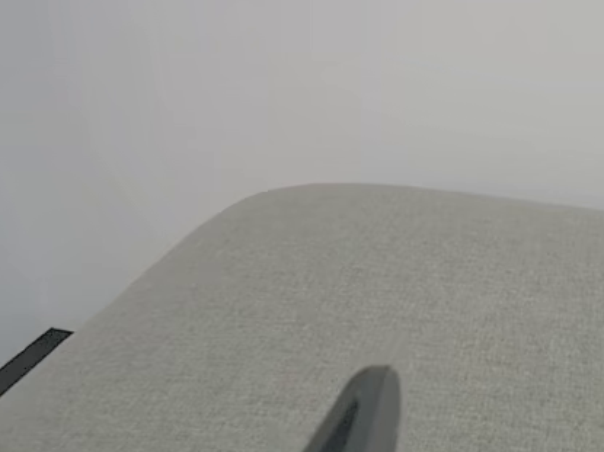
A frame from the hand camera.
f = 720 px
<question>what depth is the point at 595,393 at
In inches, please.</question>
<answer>11.6 inches</answer>
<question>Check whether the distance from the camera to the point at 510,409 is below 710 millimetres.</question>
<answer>yes</answer>
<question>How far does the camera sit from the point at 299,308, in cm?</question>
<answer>39.8 centimetres</answer>
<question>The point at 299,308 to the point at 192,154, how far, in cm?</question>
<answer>45.9 centimetres</answer>
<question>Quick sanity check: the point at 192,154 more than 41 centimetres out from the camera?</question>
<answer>yes</answer>
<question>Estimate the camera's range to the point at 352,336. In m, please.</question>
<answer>0.364 metres</answer>
